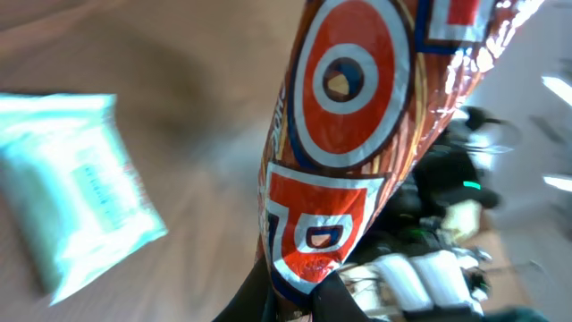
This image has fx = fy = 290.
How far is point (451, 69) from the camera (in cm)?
4.8
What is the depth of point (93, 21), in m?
0.266
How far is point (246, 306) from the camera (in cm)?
6.1
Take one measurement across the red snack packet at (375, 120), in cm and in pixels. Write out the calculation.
True size: about 3.3 cm
Endpoints: (292, 56), (421, 155)
Apparent size = sqrt((421 - 292)^2 + (155 - 56)^2) = 163 px
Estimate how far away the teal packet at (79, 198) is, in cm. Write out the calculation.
True size: about 12.8 cm
Endpoints: (39, 96), (107, 269)
Apparent size = sqrt((107 - 39)^2 + (269 - 96)^2) = 186 px
Depth = focal length * true size / apparent size = 290 * 12.8 / 186 = 20.0 cm
